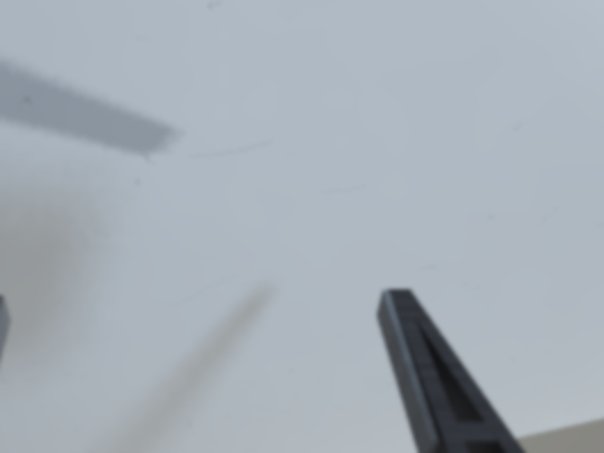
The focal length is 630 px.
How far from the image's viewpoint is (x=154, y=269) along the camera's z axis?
0.171 metres

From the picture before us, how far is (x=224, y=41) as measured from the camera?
0.335 ft

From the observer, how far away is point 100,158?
4.82 inches

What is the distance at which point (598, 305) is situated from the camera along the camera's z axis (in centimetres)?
27.4

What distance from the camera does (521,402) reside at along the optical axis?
409 mm

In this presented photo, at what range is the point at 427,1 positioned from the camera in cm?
10.6

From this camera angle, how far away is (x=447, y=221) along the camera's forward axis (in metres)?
0.182

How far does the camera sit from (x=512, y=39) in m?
0.120
